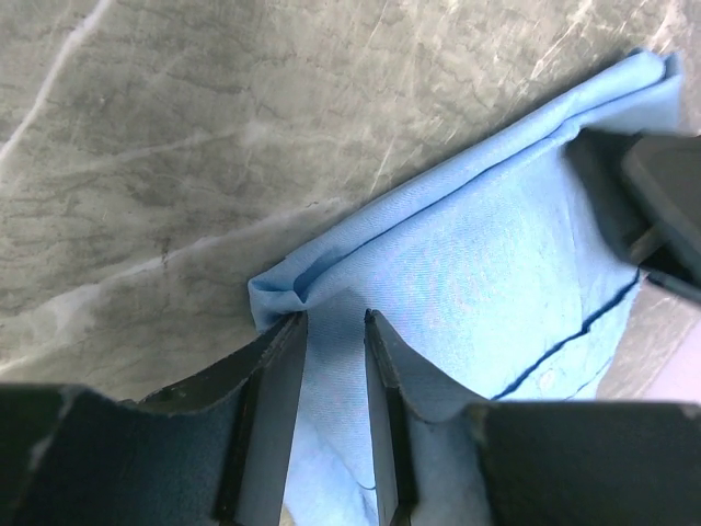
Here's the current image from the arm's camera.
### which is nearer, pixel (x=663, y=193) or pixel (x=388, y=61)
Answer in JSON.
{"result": "pixel (x=388, y=61)"}

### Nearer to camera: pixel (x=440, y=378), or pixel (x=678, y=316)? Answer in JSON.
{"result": "pixel (x=440, y=378)"}

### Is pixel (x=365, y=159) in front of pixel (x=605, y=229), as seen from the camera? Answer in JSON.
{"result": true}

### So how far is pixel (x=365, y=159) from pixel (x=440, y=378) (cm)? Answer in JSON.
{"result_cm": 7.8}

